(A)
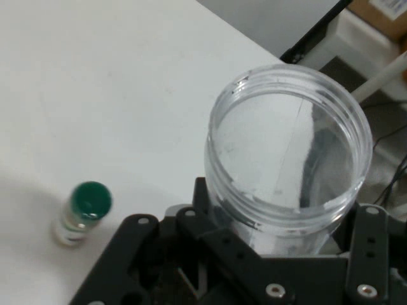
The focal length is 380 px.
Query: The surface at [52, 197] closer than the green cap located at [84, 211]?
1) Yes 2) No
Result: 2
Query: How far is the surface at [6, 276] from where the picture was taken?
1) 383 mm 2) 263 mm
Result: 1
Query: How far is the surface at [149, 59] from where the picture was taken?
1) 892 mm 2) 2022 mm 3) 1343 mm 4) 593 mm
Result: 4
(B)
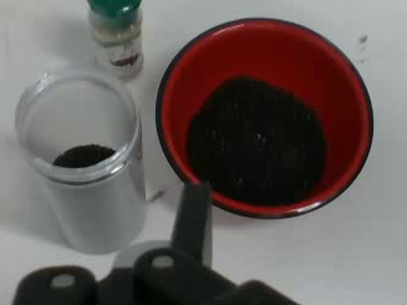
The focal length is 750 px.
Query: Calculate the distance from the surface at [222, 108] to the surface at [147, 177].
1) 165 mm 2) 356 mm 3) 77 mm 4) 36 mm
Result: 3
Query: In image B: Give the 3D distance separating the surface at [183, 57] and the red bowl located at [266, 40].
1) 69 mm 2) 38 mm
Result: 1
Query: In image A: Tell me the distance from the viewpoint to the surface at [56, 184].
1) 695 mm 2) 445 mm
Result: 2
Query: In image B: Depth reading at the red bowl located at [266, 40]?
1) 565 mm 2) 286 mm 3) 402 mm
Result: 1
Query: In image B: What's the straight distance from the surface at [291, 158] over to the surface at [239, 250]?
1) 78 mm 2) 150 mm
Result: 1
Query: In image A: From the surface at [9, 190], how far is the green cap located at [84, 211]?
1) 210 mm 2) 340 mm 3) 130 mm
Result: 3
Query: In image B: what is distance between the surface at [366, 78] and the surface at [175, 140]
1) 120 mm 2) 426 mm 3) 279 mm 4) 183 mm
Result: 4
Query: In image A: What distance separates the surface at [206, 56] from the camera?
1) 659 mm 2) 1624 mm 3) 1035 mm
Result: 1
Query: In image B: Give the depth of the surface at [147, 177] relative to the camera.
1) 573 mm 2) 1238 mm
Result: 1
